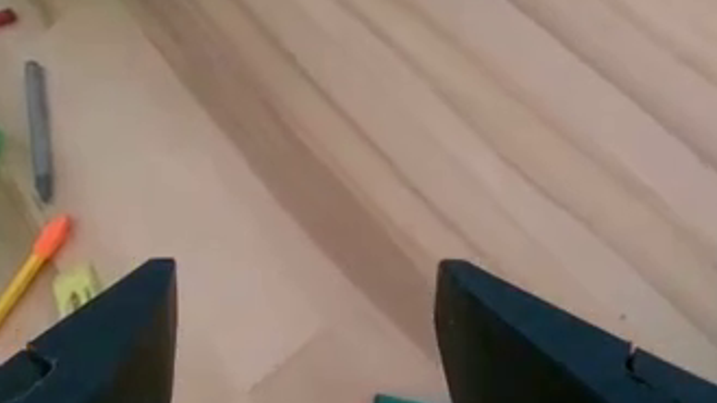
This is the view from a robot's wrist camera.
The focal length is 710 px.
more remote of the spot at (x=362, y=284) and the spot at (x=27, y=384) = The spot at (x=362, y=284)
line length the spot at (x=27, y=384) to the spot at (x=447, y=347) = 0.061 metres
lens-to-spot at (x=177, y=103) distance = 0.362 metres
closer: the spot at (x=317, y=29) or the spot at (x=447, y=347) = The spot at (x=447, y=347)
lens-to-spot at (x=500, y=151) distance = 0.324 metres
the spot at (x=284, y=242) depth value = 0.330 metres
